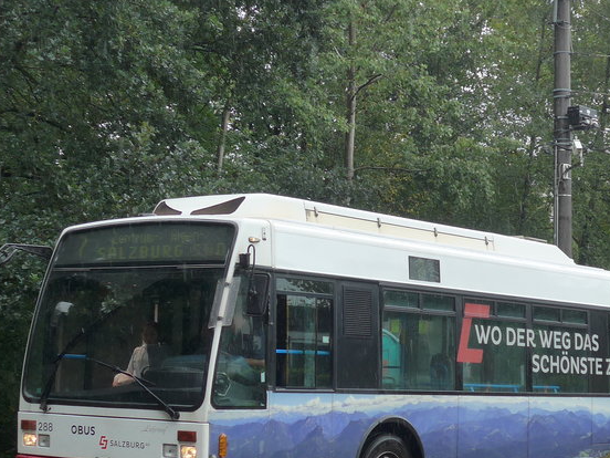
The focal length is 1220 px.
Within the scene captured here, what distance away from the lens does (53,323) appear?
1211 centimetres

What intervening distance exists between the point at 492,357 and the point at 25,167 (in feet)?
30.6

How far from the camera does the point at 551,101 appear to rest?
98.8 feet

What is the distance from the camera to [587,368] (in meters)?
15.7

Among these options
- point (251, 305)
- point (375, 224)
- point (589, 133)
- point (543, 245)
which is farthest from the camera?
point (589, 133)

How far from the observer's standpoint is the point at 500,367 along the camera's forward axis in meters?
14.2

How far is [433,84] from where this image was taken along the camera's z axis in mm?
25714

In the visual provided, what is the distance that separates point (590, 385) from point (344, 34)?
38.3 ft

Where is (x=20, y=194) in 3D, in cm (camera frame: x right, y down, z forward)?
(-439, -54, 1930)

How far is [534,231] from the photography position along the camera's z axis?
30.6 metres

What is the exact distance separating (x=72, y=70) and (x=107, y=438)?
8.98 metres

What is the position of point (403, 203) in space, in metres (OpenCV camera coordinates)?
(2.35, -0.62, 28.87)

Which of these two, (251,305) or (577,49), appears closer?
(251,305)

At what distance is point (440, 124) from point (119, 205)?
9.88 metres

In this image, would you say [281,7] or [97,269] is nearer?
[97,269]

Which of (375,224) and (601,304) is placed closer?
(375,224)

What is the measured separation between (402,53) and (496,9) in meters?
6.16

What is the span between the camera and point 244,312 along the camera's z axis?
11.1m

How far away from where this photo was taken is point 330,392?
11877 millimetres

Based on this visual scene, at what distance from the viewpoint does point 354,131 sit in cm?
2712

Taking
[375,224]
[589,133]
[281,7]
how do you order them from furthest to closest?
[589,133]
[281,7]
[375,224]

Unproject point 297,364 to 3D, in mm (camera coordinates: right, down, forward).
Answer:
(-65, 1287, 11610)

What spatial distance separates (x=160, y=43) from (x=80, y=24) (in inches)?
45.7
